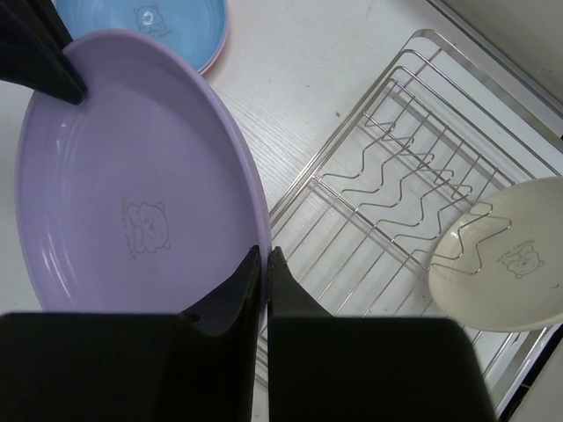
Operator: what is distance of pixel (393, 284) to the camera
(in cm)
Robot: Depth: 45.8 centimeters.
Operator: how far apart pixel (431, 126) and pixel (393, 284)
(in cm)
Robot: My estimate is 22.3 centimeters.
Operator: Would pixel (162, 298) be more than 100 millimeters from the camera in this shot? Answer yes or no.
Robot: Yes
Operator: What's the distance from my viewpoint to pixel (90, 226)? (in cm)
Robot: 22.4 centimeters or so.
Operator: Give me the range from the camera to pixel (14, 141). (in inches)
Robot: I'd estimate 16.6 inches.
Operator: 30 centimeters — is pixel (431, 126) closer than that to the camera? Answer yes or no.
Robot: No
